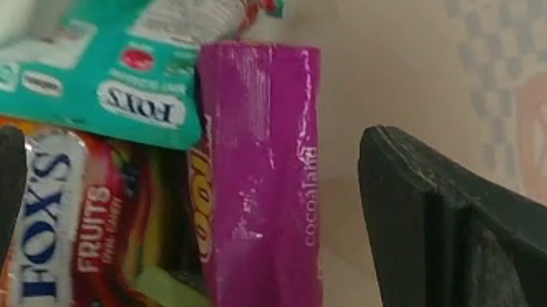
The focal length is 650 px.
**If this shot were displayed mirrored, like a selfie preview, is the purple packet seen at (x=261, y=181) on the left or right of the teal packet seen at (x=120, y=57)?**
left

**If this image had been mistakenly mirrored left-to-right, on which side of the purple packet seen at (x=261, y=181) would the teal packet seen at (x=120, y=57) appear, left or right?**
right

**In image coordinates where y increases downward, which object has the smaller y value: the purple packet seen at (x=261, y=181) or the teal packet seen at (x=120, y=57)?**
the teal packet

